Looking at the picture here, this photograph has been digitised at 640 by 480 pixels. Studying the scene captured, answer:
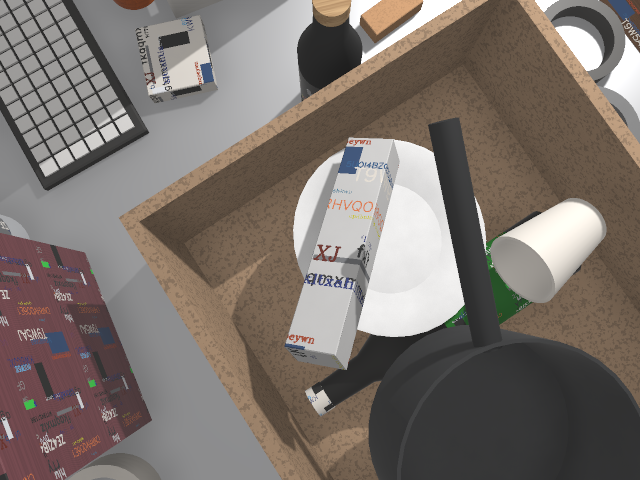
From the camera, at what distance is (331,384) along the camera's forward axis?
23.60 inches

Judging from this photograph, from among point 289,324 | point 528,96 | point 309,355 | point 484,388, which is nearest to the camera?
point 309,355

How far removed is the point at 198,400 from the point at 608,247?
465 millimetres

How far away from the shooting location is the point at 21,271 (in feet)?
1.634

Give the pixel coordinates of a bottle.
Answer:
[327,46]

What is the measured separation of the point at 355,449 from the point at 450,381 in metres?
0.153

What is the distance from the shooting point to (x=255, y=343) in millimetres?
654

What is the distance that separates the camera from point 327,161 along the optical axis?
579mm

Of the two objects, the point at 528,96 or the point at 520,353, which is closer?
the point at 520,353

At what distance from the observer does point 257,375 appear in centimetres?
58.6

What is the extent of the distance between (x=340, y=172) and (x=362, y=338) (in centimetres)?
20.4

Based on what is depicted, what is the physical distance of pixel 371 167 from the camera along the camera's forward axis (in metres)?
0.534

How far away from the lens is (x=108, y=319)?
25.55 inches

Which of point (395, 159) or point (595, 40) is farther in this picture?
point (595, 40)

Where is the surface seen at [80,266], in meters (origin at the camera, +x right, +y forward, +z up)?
(-0.253, 0.635, -0.028)

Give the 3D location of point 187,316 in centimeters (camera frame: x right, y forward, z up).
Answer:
(-10.8, 49.2, -6.2)

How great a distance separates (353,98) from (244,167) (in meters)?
0.117

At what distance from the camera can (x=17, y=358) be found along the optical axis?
0.433m
